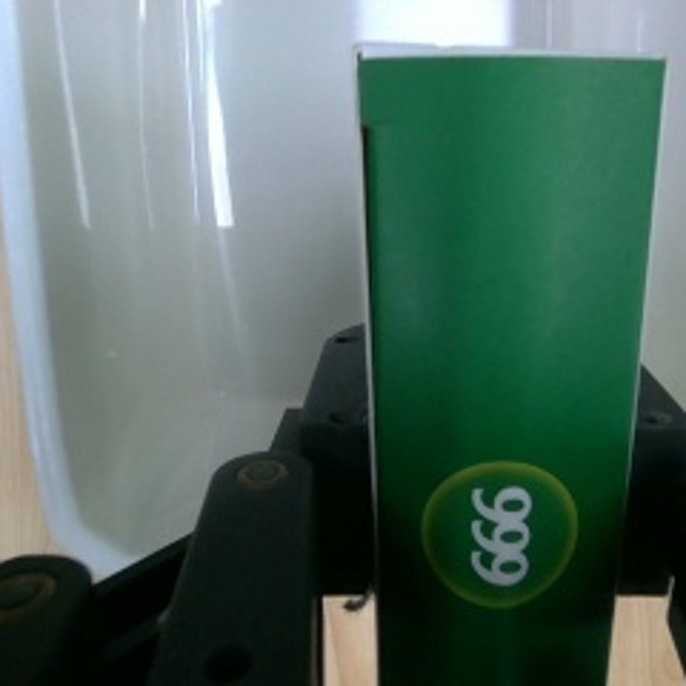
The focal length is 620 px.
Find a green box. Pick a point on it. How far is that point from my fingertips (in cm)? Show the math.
Where the fingertips would meet: pixel (468, 378), depth ≈ 11.2 cm
Green box: pixel (510, 138), depth ≈ 6.3 cm
Forward = object depth − fingertip depth = 6.3 − 11.2 = -4.9 cm
Right of the fingertips ≈ 0.0 cm
Down from the fingertips ≈ -2.7 cm
Straight-line distance = √(forward² + right² + down²) = √((-4.9)² + 0.0² + (-2.7)²) = 5.6 cm
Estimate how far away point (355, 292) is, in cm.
26.5
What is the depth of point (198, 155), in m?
0.246
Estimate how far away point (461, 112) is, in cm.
6.2
